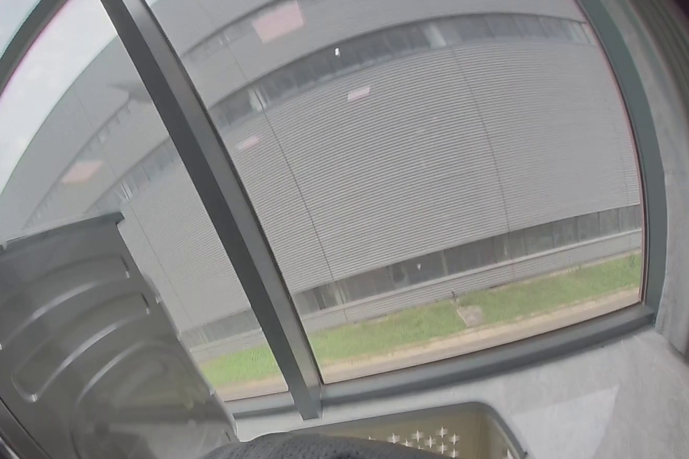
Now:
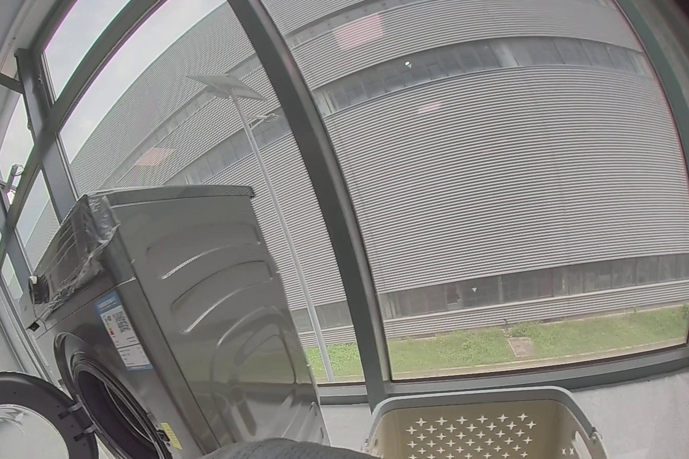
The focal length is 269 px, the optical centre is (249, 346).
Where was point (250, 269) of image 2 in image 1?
[121, 304]
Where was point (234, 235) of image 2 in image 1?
[94, 273]
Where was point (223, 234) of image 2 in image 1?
[78, 276]
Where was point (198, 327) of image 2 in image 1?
[51, 387]
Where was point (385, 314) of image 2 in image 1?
[303, 317]
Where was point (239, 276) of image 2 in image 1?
[103, 318]
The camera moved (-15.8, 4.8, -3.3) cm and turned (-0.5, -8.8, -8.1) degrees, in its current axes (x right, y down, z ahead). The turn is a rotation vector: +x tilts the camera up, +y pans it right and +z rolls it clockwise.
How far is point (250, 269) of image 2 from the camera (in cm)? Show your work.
Same point in image 1: (121, 304)
Lens distortion: too large to triangulate
Depth by eye ≈ 52.9 cm
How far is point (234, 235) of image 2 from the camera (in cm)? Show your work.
Same point in image 1: (94, 273)
Lens distortion: too large to triangulate
Depth by eye ≈ 49.8 cm
